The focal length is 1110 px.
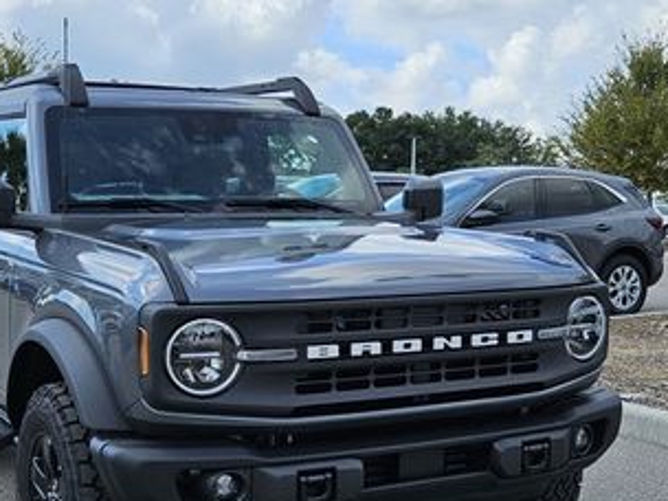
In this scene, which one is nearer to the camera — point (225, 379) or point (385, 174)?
point (225, 379)

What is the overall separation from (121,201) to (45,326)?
2.57 feet

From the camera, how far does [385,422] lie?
3367 mm

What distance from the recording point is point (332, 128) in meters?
5.10

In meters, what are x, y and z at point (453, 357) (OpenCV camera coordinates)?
(0.38, 0.34, 3.50)

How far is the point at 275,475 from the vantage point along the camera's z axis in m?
3.11

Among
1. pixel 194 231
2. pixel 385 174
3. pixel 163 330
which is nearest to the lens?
pixel 163 330

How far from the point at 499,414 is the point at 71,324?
4.72 feet

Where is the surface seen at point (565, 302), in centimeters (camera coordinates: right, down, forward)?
(80, 18, 381)

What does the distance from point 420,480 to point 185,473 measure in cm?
73

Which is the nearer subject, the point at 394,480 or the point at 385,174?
the point at 394,480

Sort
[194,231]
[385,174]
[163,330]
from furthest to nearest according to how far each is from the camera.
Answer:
[385,174]
[194,231]
[163,330]

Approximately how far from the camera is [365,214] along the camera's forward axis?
15.7ft

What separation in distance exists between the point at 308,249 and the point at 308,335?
1.60 ft

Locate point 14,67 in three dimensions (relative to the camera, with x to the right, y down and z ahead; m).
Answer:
(-9.84, -5.62, 34.44)

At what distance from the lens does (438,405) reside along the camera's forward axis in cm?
346

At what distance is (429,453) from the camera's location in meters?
3.37

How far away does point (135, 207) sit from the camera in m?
4.35

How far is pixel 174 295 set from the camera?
315cm

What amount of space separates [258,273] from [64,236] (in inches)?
40.1

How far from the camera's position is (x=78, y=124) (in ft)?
14.8

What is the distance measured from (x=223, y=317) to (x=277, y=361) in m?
0.20
